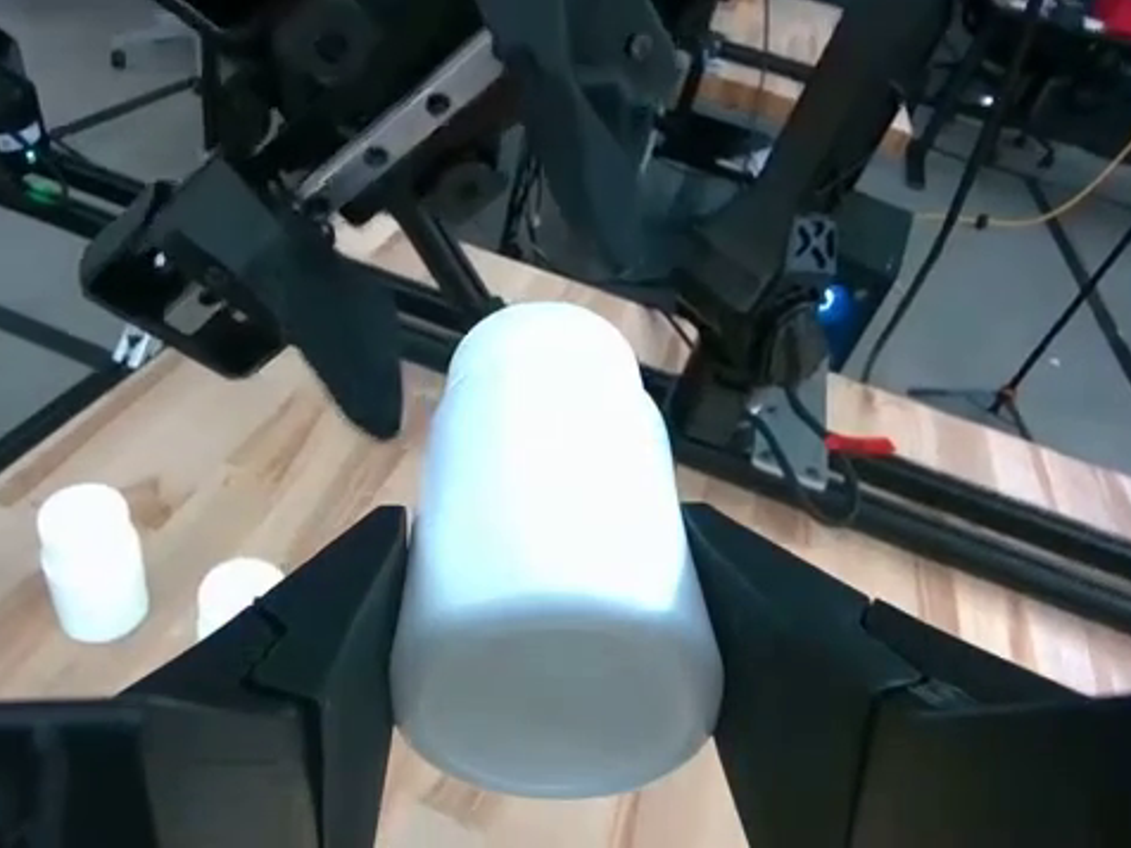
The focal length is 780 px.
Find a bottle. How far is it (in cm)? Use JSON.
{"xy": [559, 673], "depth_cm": 8.1}
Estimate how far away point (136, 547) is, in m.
0.35
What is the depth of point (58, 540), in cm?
32.3
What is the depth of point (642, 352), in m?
0.62
